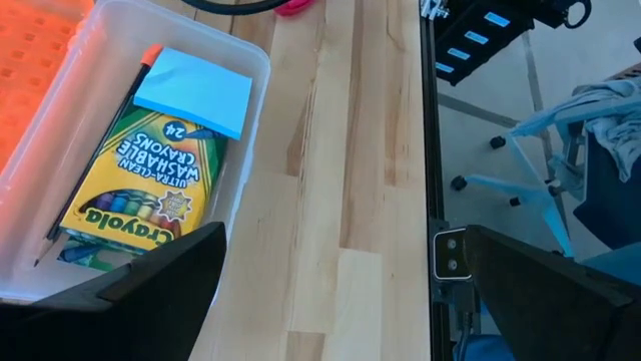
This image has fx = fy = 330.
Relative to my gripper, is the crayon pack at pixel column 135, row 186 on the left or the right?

left

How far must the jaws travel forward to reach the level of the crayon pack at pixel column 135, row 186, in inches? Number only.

4.0

